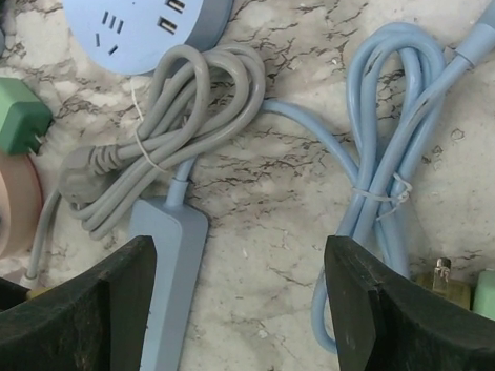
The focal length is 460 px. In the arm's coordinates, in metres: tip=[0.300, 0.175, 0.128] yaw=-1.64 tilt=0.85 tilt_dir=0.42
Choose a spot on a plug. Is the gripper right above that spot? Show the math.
Plug: at (15, 117)
Going straight down, the gripper lands at: (345, 194)
Error right in the picture ~ -0.233 m
Error up in the picture ~ 0.044 m
Picture right, in the arm's axes = (cos(yaw), sin(yaw)) = (cos(-1.64), sin(-1.64)) = (-0.069, -0.998)
Picture up, in the arm's axes = (-sin(yaw), cos(yaw)) = (0.998, -0.069)
Move = error right * picture right + error up * picture up = -0.233 * (-0.069, -0.998) + 0.044 * (0.998, -0.069) = (0.060, 0.229) m
New position = tip + move = (0.300, 0.175) + (0.060, 0.229) = (0.360, 0.404) m
Length of the move = sqrt(0.060**2 + 0.229**2) = 0.237 m
Lined up (within 0.02 m)? 0.237 >= 0.02, so no
